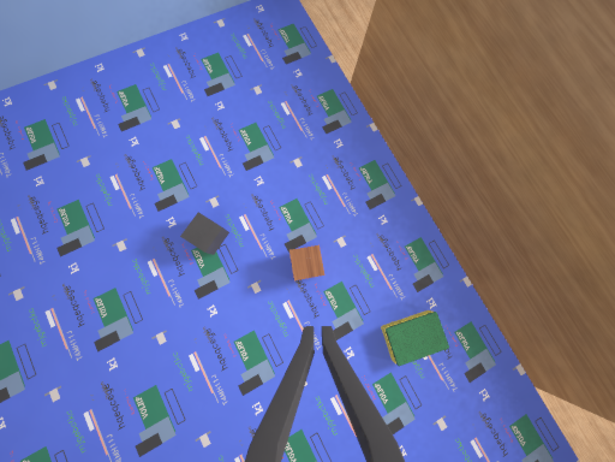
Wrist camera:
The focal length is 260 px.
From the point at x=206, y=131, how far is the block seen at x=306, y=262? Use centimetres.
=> 30.0 cm
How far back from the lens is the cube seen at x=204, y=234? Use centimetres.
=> 38.8 cm
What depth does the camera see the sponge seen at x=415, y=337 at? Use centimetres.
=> 40.0 cm
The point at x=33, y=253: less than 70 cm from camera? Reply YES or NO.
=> YES
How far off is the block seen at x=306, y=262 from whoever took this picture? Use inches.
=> 15.3 in
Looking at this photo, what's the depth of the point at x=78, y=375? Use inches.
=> 15.1 in
